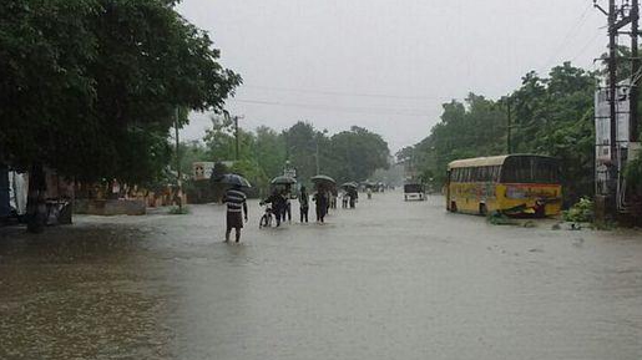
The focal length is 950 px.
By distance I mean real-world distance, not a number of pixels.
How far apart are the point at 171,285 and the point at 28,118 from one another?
11.5 metres

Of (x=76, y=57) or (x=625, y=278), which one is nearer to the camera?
(x=625, y=278)

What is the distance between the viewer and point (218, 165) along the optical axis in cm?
7660

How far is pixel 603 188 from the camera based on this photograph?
33.8 m

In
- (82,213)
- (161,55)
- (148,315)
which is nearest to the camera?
(148,315)

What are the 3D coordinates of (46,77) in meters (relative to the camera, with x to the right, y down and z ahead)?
(-6.22, -2.31, 21.60)

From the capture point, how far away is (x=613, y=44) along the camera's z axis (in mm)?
33961

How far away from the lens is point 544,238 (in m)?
26.1

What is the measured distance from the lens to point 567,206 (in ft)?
140

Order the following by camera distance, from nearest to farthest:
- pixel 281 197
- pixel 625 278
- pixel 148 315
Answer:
pixel 148 315 → pixel 625 278 → pixel 281 197

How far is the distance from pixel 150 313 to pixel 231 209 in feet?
40.4

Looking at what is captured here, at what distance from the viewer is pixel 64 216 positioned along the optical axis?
35.8 meters

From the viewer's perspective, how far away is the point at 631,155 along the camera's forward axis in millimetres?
31551

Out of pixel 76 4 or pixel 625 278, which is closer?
pixel 625 278

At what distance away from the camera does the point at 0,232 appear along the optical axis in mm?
29200

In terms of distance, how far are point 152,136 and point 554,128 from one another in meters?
21.8

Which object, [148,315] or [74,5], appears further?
[74,5]

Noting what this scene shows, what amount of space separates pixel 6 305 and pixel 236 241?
40.0 feet

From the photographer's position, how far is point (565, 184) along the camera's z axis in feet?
139

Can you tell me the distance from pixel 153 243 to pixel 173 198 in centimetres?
4259

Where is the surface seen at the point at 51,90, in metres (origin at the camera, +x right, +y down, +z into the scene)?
(-6.29, -2.09, 22.26)

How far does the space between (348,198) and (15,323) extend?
5650cm

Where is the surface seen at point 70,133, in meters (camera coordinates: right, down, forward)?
(-7.07, -1.29, 26.80)
